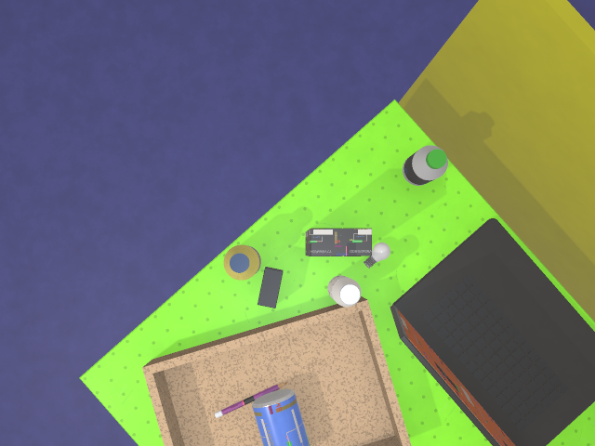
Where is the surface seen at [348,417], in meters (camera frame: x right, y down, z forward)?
(0.088, 0.338, 1.033)

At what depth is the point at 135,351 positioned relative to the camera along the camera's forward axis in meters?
1.032

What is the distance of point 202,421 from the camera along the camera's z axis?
1.026m

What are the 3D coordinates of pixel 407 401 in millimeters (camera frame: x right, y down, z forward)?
(192, 312, 1040)

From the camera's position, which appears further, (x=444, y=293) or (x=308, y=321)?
(x=444, y=293)

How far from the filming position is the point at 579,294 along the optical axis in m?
1.342

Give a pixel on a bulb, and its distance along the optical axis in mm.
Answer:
(378, 254), 1022 mm

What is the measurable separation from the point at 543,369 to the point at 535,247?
39.2 centimetres

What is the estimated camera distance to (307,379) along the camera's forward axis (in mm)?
1034

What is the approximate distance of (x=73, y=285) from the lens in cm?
178.0

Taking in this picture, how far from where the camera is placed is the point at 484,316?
3.403 feet

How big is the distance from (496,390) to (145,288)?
110.4cm

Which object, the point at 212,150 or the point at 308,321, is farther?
the point at 212,150

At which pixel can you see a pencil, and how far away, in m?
(248, 400), 1.021 m

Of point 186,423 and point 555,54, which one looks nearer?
point 555,54

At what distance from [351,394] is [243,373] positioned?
192 millimetres

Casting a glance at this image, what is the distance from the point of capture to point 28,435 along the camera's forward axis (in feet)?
5.762

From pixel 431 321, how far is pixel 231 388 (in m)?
0.367

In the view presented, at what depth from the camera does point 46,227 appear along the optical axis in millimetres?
1787

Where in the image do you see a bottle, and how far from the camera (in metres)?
(344, 291), 0.900 metres
